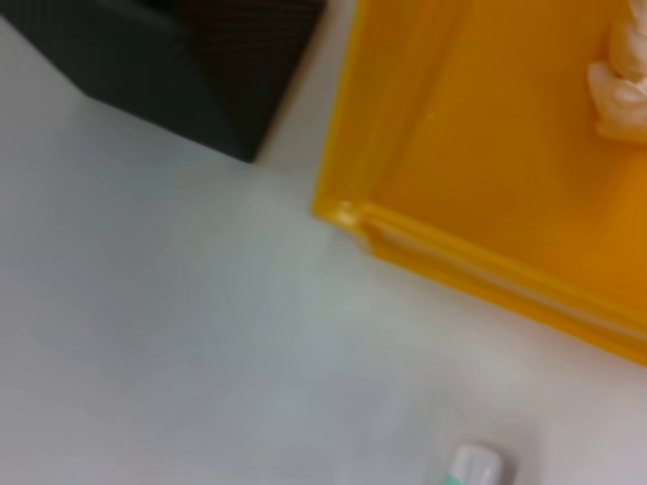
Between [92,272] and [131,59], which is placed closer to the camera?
[131,59]

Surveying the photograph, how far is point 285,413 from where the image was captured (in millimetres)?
210

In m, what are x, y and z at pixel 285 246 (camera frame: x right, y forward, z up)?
(-0.016, 0.219, -0.001)

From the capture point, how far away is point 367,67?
0.448ft

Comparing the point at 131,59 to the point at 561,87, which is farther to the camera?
the point at 561,87

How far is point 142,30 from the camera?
13.6 centimetres

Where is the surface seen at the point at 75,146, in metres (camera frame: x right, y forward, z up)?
(-0.094, 0.227, 0.036)

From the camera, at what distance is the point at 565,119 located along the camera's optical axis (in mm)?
221

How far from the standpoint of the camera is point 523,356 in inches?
8.28

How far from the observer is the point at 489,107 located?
22.3cm

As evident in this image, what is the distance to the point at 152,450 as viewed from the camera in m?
0.209

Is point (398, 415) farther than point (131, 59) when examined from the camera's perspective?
Yes

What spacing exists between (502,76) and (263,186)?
0.316 feet

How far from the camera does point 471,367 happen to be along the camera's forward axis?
0.210 m

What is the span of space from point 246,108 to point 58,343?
10.6 cm

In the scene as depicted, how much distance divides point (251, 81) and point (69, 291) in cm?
10.1

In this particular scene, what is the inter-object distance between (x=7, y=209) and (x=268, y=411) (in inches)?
4.71

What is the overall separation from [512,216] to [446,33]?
72mm

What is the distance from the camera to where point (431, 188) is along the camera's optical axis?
0.720ft

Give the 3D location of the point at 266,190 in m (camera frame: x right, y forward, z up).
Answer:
(-0.023, 0.222, 0.020)

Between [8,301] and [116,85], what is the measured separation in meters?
0.089
